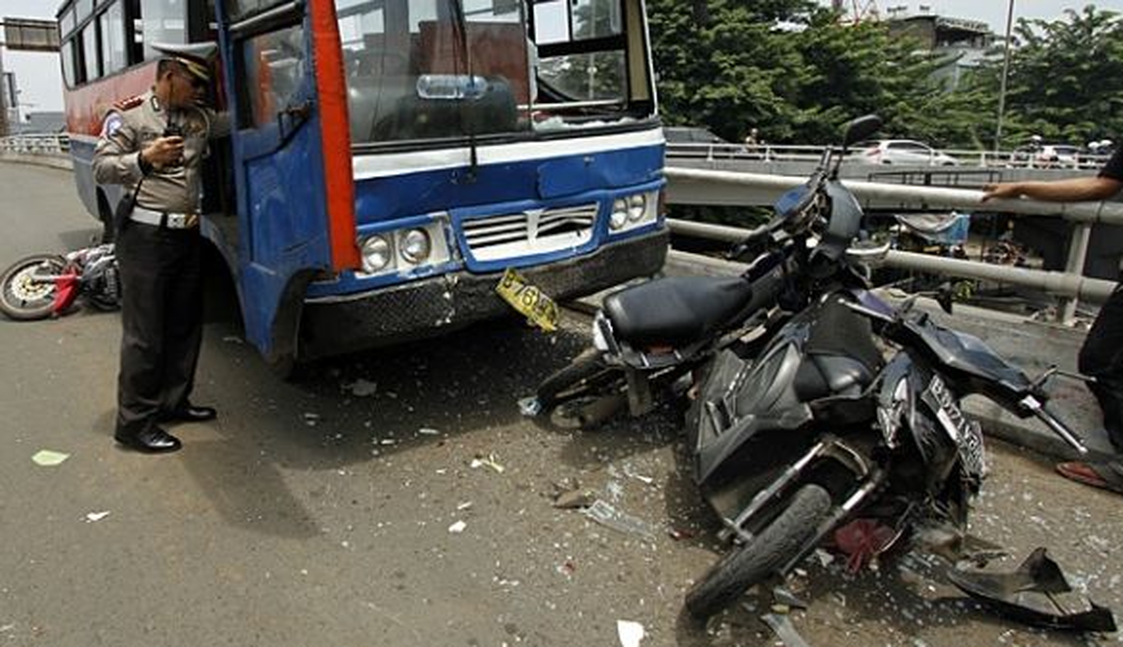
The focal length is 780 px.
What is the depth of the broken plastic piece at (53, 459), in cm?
390.0
